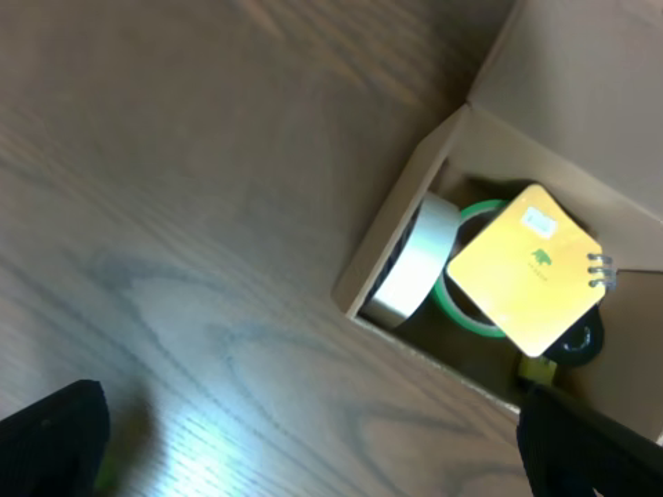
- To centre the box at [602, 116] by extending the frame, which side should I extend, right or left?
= right
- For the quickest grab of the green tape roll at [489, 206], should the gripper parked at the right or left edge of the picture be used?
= right
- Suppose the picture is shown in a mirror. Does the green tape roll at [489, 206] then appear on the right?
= no
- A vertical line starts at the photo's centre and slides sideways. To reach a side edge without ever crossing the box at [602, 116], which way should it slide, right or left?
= left
